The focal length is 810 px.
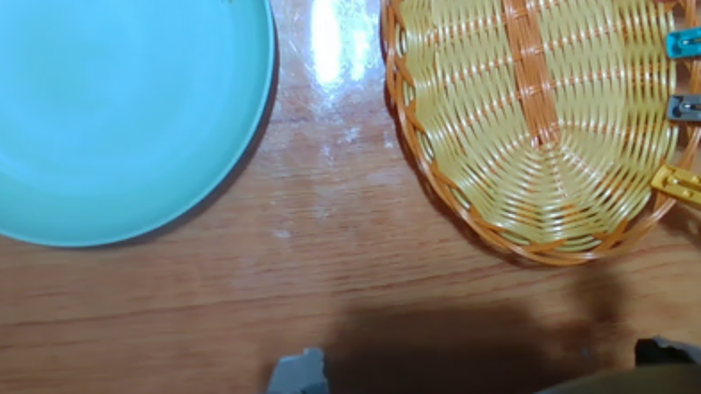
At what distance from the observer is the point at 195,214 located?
0.426 metres

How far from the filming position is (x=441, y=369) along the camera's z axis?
433 mm

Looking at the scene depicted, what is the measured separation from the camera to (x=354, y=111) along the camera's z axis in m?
0.426

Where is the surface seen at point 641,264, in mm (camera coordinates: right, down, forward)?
(153, 36, 431)

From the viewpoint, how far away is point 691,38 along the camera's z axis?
0.383 m

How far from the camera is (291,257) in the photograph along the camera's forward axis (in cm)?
42.9

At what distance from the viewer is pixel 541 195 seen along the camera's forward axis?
42.5cm

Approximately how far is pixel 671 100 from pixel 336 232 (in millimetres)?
180

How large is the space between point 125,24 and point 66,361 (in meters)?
0.181

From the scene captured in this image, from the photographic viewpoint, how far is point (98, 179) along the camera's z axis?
420 mm

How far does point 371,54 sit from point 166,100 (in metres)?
0.110

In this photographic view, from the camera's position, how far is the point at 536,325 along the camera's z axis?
0.432 meters

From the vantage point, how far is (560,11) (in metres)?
0.417

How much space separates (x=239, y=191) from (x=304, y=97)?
0.061m

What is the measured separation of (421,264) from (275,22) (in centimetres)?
15.0

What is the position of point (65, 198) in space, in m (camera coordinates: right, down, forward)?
(-0.148, 0.001, 0.417)

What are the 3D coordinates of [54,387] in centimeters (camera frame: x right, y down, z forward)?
(-15.7, 10.1, 43.0)

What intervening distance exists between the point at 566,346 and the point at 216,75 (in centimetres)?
23.3
